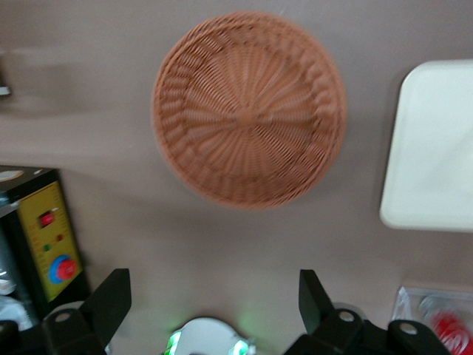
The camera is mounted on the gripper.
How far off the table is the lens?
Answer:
The camera is at 48.1 centimeters.
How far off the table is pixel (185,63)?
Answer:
It's 3.6 centimeters up.
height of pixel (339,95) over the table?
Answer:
It's 5.9 centimeters up.
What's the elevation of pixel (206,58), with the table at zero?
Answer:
Its height is 1.9 centimeters.
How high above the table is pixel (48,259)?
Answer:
Its height is 9.2 centimeters.
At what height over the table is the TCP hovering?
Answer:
I'd estimate 35.5 centimeters.
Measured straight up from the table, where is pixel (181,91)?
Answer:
It's 2.1 centimeters up.
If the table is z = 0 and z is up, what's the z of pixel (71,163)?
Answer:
It's 0.0 centimeters up.
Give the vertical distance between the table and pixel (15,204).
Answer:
Its height is 11.7 centimeters.
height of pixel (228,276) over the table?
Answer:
Its height is 0.0 centimeters.
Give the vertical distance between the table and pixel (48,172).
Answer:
Its height is 2.8 centimeters.
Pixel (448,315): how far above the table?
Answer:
It's 4.8 centimeters up.
